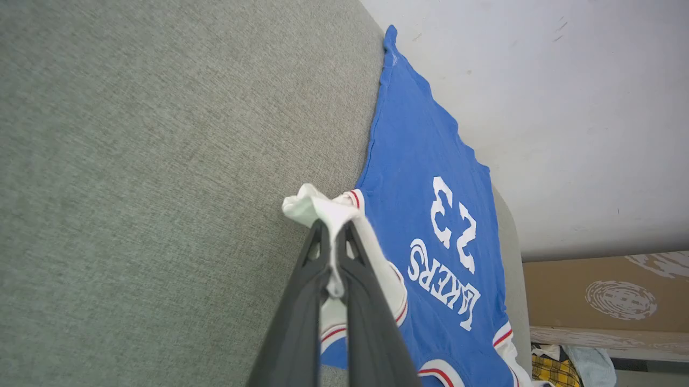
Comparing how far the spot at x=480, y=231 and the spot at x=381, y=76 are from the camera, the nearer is the spot at x=381, y=76.
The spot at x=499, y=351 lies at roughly 37 cm from the camera.
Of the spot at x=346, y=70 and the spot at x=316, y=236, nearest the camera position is the spot at x=316, y=236.
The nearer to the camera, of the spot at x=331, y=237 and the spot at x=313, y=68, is the spot at x=331, y=237.
